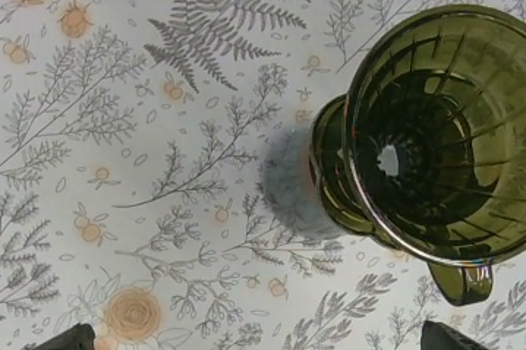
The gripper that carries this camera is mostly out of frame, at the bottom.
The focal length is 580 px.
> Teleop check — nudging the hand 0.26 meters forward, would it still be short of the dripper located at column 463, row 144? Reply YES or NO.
NO
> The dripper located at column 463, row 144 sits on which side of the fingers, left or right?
right
